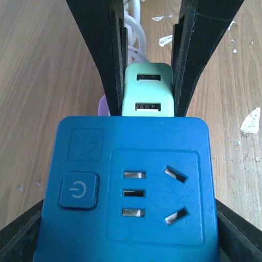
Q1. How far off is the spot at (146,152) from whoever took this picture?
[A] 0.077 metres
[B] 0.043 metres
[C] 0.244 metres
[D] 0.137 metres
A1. A

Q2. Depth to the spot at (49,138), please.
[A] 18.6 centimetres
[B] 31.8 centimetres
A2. A

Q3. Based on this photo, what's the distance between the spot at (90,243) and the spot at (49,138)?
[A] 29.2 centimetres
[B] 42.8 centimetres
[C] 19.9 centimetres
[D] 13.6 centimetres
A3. D

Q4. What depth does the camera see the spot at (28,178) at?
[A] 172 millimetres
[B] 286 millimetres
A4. A

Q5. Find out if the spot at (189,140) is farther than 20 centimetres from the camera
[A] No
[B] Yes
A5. A

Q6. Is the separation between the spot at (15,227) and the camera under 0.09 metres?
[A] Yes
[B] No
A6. A

